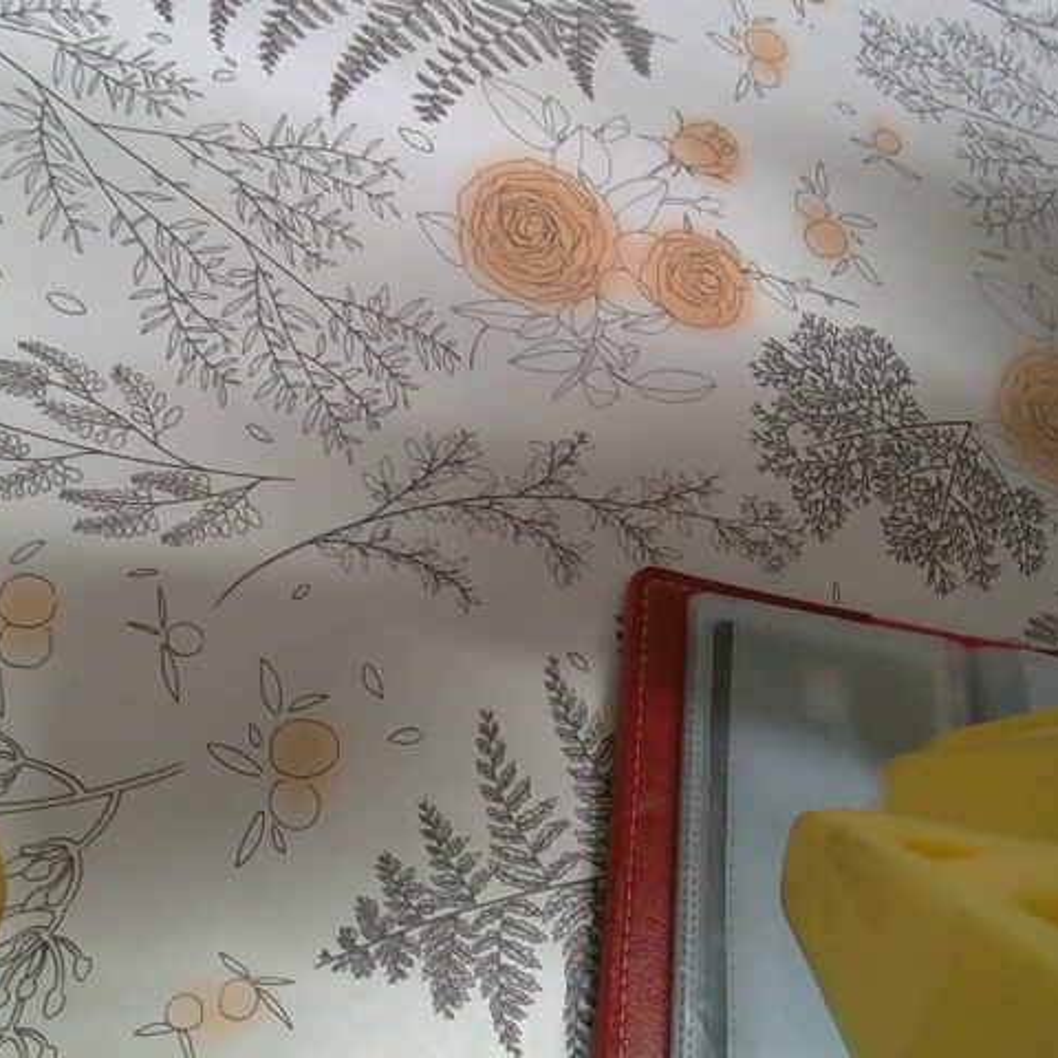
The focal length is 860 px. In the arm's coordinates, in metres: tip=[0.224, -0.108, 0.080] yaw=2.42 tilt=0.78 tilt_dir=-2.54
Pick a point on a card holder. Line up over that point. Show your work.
Card holder: pixel (646, 884)
Where the gripper would land: (333, 825)
Gap right in the picture: about 0.058 m
Gap up in the picture: about -0.012 m
Picture right, in the arm's axes = (cos(yaw), sin(yaw)) = (cos(2.42), sin(2.42)) = (-0.751, 0.661)
Picture up, in the arm's axes = (-sin(yaw), cos(yaw)) = (-0.661, -0.751)
Move = gap right * picture right + gap up * picture up = 0.058 * (-0.751, 0.661) + (-0.012) * (-0.661, -0.751) = (-0.036, 0.047) m
New position = tip + move = (0.224, -0.108) + (-0.036, 0.047) = (0.188, -0.061) m
Length of the move = sqrt((-0.036)^2 + 0.047^2) = 0.059 m
Lined up before the move (within 0.02 m)? 0.059 >= 0.02, so no
